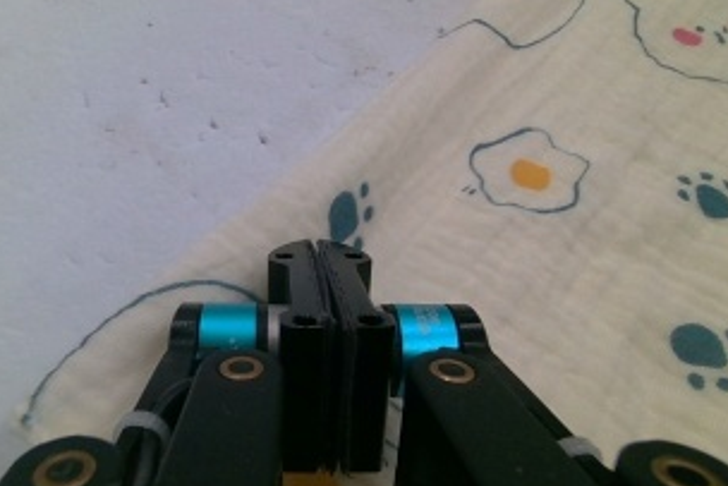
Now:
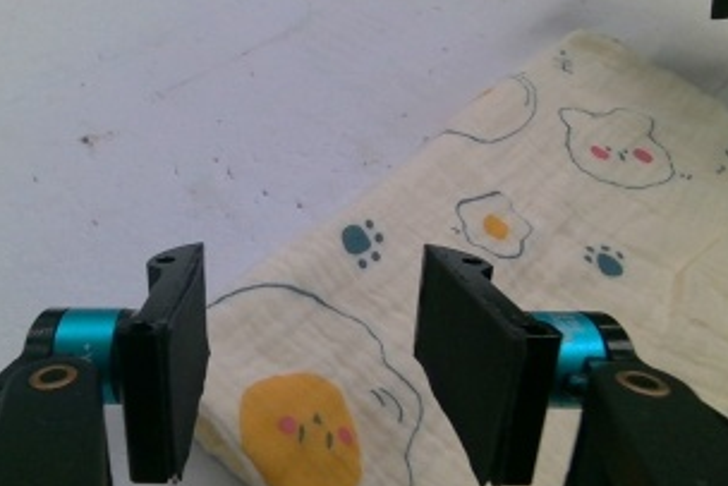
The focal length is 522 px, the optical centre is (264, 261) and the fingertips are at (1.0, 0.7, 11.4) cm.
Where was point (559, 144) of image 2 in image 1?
[624, 35]
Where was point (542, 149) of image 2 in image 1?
[598, 47]
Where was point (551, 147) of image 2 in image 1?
[612, 41]
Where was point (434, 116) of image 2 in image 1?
out of view
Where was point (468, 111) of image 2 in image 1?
out of view
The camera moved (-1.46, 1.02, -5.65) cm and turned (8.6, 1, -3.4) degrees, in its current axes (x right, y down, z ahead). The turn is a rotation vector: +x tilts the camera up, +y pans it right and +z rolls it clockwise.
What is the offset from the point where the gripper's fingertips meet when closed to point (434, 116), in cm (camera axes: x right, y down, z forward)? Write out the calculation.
Same point in image 1: out of view, so can't triangulate
Estimated depth ≈ 24.2 cm
Right of the camera = (x − centre x) × depth ÷ focal length = (434 − 264) × 24.2 ÷ 522 = 7.9 cm
Down from the camera = (y − centre y) × depth ÷ focal length = (116 − 261) × 24.2 ÷ 522 = -6.7 cm
Offset = (right, down, depth) − fingertips = (7.9, -6.7, 24.2) − (1.0, 0.7, 11.4) = (6.9, -7.4, 12.8) cm
Between the fingers? no
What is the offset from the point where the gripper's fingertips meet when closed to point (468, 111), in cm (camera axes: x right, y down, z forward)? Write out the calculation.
Same point in image 1: out of view, so can't triangulate
Estimated depth ≈ 22.7 cm
Right of the camera = (x − centre x) × depth ÷ focal length = (468 − 264) × 22.7 ÷ 522 = 8.9 cm
Down from the camera = (y − centre y) × depth ÷ focal length = (111 − 261) × 22.7 ÷ 522 = -6.5 cm
Offset = (right, down, depth) − fingertips = (8.9, -6.5, 22.7) − (1.0, 0.7, 11.4) = (7.9, -7.2, 11.3) cm
Between the fingers? no
